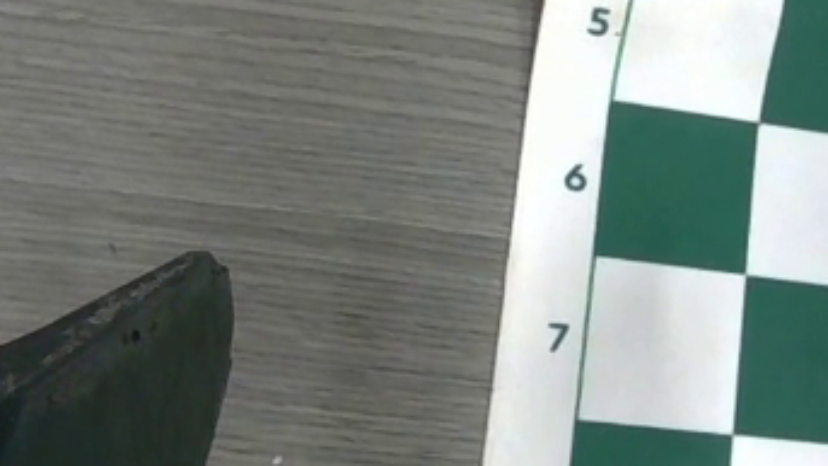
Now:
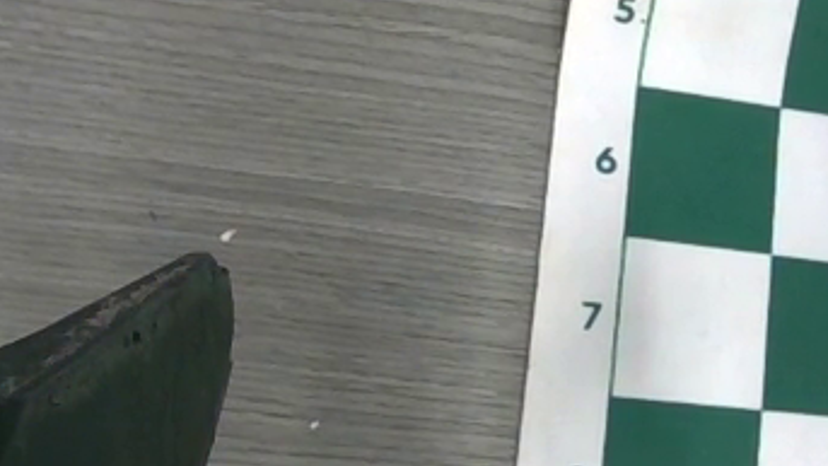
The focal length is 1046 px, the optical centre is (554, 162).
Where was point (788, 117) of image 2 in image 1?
[766, 132]
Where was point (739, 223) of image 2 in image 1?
[713, 242]
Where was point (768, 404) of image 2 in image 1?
[740, 428]
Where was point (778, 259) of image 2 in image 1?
[753, 280]
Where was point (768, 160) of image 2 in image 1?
[745, 177]
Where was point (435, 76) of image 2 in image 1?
[402, 100]
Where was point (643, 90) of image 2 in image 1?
[616, 105]
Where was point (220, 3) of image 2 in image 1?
[182, 28]
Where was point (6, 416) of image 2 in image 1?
on the gripper
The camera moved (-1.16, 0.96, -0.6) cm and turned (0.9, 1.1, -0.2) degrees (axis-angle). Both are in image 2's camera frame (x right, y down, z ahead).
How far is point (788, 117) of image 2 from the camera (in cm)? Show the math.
Same point in image 1: (766, 132)
Lens distortion: small
Without the rotation = (766, 132) rotated by (-0.9, -1.1, 0.2) degrees = (745, 149)
Shift in x = 745 − 788 = -43 px
Pixels from centre = 745 − 554 = 191 px
Depth = (focal length × move right − pixels from centre × move ahead) ÷ shift = (1046 × (-1.16) − 191 × (-0.6)) ÷ (-43) = (-1213.36 − (-114.6)) ÷ (-43) = -1098.76 ÷ (-43) = 25.6 cm
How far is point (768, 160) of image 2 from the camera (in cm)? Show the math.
Same point in image 1: (745, 177)
Lens distortion: small
Without the rotation = (745, 177) rotated by (-0.9, -1.1, 0.2) degrees = (724, 194)
Shift in x = 724 − 768 = -44 px
Pixels from centre = 724 − 554 = 170 px
Depth = (focal length × move right − pixels from centre × move ahead) ÷ shift = (1046 × (-1.16) − 170 × (-0.6)) ÷ (-44) = (-1213.36 − (-102)) ÷ (-44) = -1111.36 ÷ (-44) = 25.3 cm
